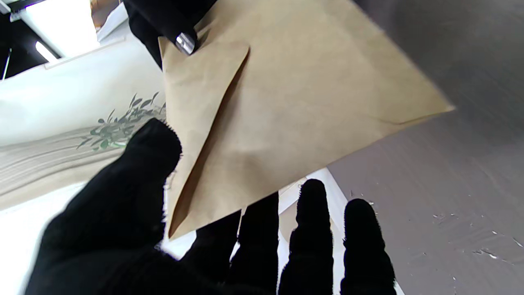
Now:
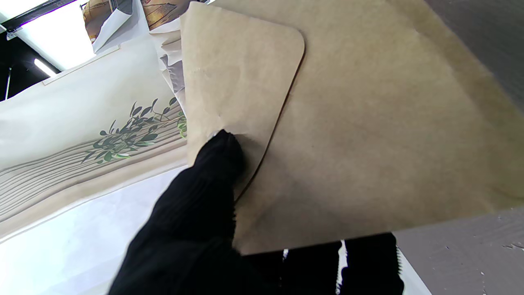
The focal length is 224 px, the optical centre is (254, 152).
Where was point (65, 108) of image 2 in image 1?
[64, 93]
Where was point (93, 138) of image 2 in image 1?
[90, 125]
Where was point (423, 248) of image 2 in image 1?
[403, 253]
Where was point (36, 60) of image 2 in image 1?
[37, 44]
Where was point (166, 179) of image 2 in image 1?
hidden
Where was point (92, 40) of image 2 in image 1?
[97, 29]
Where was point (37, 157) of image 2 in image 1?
[32, 139]
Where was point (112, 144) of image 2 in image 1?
[109, 133]
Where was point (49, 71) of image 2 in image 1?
[49, 56]
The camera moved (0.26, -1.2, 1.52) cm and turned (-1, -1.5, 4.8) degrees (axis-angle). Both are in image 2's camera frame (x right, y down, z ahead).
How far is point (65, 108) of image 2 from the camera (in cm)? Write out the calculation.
In image 1: (64, 93)
Lens distortion: small
Corrected for the turn = (64, 93) rotated by (1, 1.5, -4.8) degrees = (69, 106)
Disparity in x = 69 - 65 = 4 px, too small to triangulate
Depth by eye ~ 87.4 cm
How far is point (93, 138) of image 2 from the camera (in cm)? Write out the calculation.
In image 1: (90, 125)
Lens distortion: small
Corrected for the turn = (90, 125) rotated by (1, 1.5, -4.8) degrees = (97, 135)
Disparity in x = 97 - 93 = 4 px, too small to triangulate
Depth by eye ~ 76.1 cm
